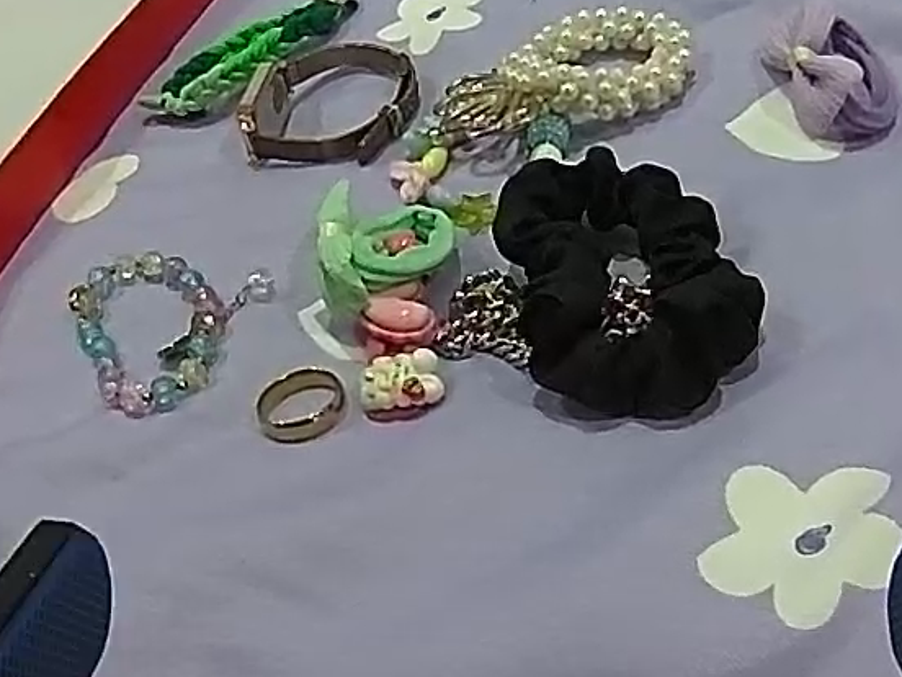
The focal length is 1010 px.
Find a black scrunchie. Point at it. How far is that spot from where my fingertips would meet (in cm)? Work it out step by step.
Where the fingertips would meet: at (500, 527), depth ~ 12.9 cm
Black scrunchie: at (556, 210), depth ~ 27.0 cm
Forward = object depth - fingertip depth = 27.0 - 12.9 = 14.1 cm
Right of the fingertips ~ 1.6 cm
Down from the fingertips ~ -4.7 cm
Straight-line distance = sqrt(forward**2 + right**2 + down**2) = sqrt(14.1**2 + 1.6**2 + (-4.7)**2) = 14.9 cm
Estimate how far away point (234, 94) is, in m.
0.378
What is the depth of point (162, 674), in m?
0.193
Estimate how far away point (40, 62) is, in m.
0.448
